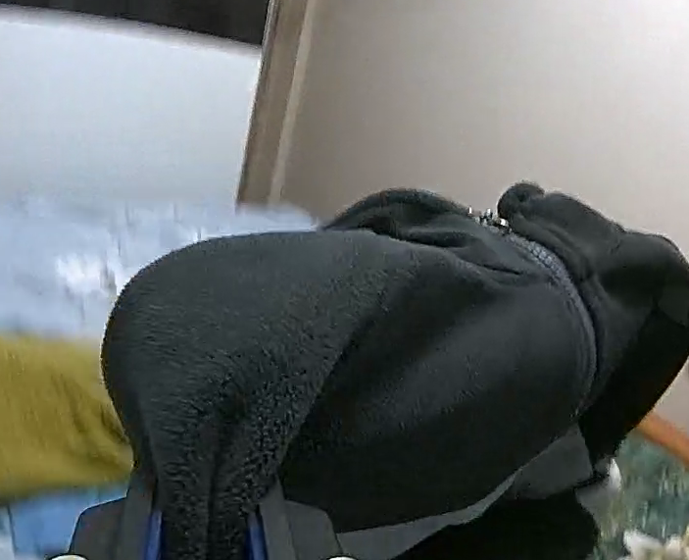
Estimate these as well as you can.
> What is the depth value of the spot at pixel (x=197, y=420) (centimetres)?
9.9 cm
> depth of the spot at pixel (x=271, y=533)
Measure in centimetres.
9.0 cm
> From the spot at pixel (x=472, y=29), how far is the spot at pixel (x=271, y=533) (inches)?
116.2 in
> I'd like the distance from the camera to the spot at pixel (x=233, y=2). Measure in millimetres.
1980 mm
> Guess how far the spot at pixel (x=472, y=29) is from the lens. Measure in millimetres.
2692 mm
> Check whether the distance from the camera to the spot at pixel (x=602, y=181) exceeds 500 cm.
No
